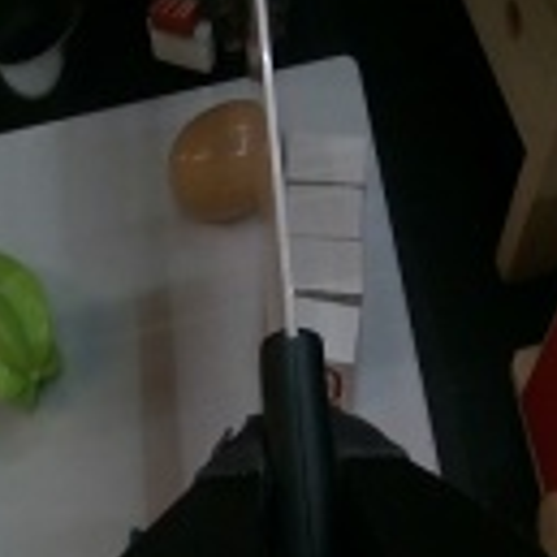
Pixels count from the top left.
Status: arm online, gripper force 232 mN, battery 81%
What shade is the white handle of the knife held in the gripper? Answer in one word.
Black
Check whether the distance from the camera to the spot at (x=226, y=157) exceeds 6 inches. Return a boolean.
true
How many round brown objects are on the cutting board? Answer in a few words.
Just one
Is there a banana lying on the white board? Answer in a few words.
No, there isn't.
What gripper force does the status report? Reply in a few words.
232 mN
